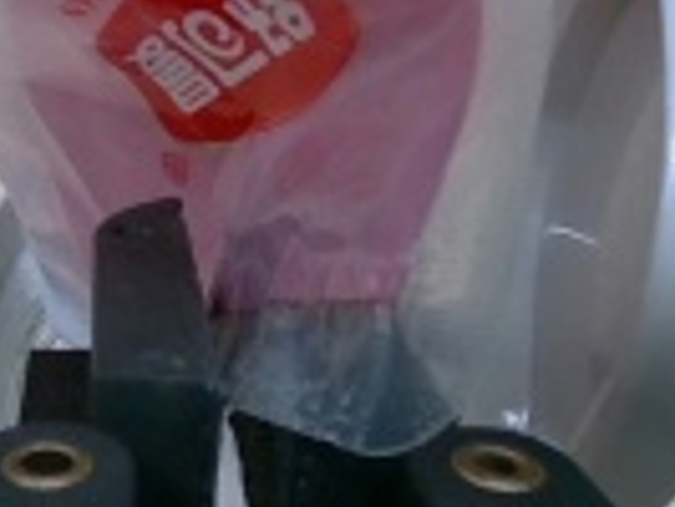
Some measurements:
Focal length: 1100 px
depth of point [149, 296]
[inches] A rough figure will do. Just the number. 4
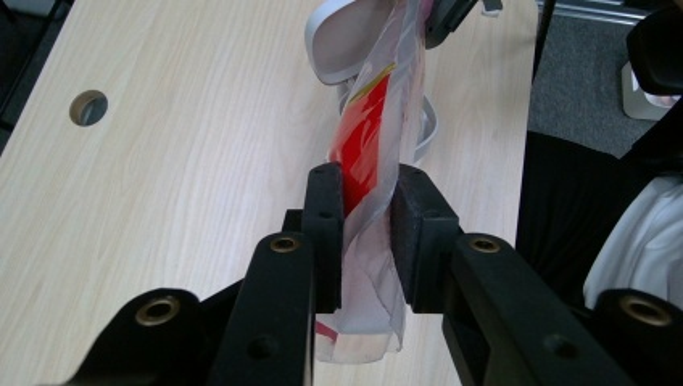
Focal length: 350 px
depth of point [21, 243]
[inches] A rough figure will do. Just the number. 15
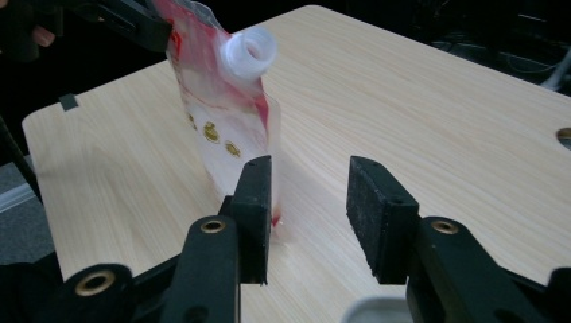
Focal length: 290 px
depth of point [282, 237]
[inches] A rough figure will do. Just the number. 11
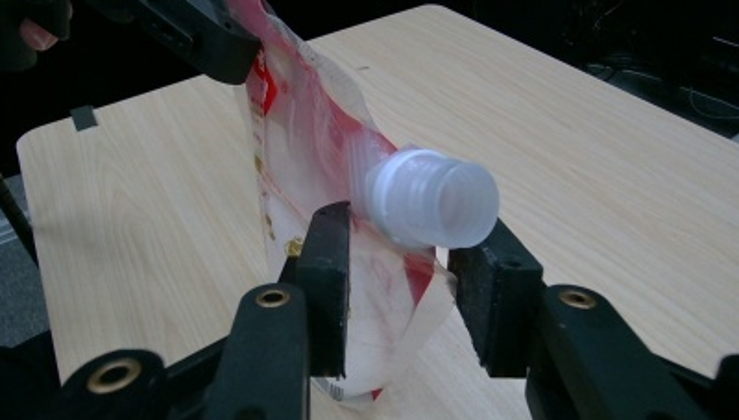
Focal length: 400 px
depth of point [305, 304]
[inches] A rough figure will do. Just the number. 3
